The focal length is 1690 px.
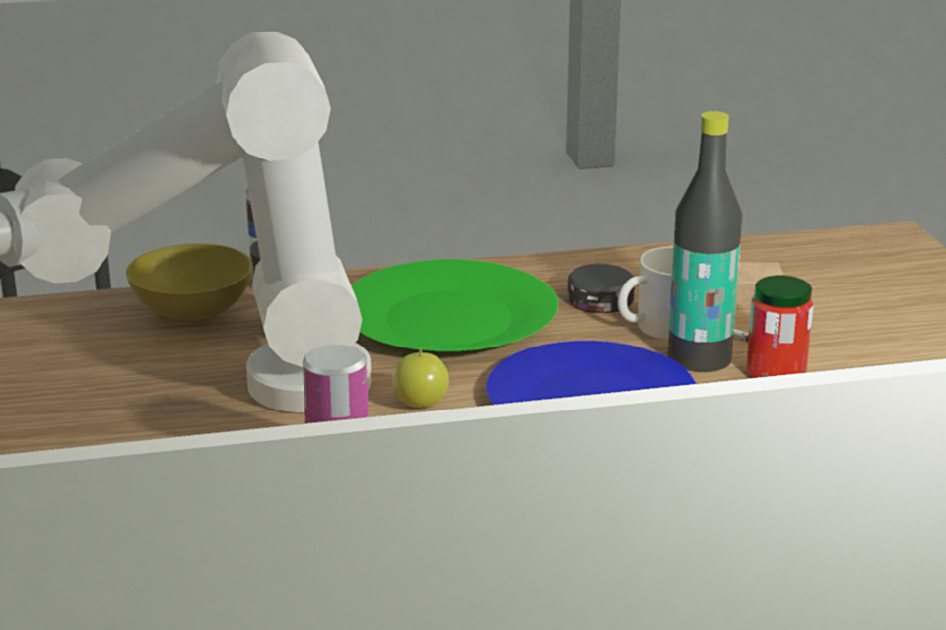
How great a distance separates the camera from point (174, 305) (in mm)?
2049

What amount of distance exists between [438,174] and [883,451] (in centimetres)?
311.6

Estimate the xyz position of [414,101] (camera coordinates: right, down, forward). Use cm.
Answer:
(-17.5, -63.8, 506.5)

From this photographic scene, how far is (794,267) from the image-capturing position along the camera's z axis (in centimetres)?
225.0

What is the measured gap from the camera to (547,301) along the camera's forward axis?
6.902 feet

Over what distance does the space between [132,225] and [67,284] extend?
0.36 m

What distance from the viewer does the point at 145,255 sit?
2145mm

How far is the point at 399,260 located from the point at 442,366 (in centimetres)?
212.0

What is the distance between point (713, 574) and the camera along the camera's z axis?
1481mm

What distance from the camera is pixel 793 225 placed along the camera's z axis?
4183mm

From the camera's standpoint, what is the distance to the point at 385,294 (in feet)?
7.04

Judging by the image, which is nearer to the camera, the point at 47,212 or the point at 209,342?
the point at 47,212

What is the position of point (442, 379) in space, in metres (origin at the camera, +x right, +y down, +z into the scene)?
(-0.033, 0.071, 1.875)

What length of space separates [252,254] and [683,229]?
507 millimetres

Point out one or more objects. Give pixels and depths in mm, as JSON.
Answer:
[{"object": "can", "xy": [598, 287], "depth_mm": 2105}, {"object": "bottle", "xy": [706, 259], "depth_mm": 1913}]

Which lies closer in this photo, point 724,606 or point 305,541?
point 305,541

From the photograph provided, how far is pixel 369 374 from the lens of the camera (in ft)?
6.32

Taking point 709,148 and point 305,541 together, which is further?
point 709,148
